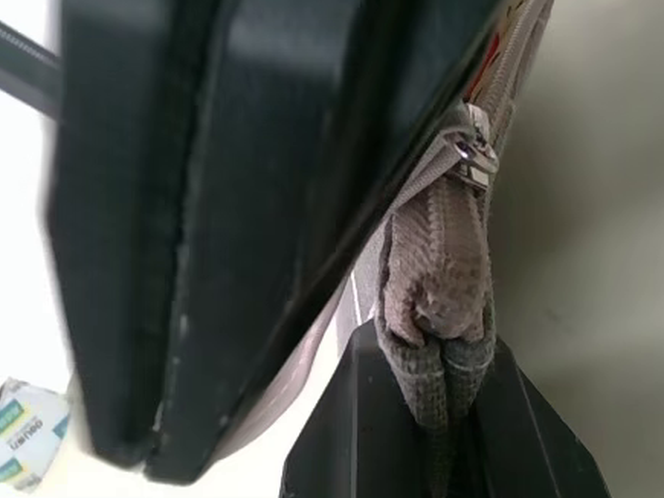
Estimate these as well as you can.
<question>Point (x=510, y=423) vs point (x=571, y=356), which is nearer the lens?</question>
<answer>Point (x=510, y=423).</answer>
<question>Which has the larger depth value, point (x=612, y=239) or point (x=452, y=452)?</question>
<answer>Point (x=612, y=239).</answer>
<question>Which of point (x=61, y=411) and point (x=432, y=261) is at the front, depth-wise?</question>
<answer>Point (x=432, y=261).</answer>
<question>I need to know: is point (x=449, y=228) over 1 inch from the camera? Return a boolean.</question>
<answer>True</answer>
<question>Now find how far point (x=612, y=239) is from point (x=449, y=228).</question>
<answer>Roughly 2.9 inches.</answer>
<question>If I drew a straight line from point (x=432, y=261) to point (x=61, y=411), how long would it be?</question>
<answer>Roughly 21.6 inches.</answer>
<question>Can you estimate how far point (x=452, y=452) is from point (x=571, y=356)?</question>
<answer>Roughly 2.4 inches.</answer>
